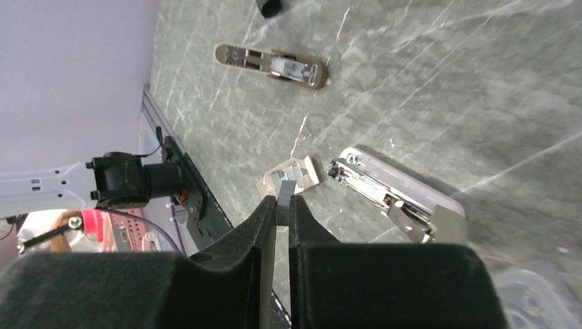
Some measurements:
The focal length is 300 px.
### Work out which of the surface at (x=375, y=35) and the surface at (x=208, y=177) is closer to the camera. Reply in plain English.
The surface at (x=375, y=35), by the look of it.

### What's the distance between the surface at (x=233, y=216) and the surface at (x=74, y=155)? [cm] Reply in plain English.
The distance is about 52.6 cm.

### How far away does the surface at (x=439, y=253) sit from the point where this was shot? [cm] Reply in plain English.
Roughly 3.3 cm from the viewpoint.

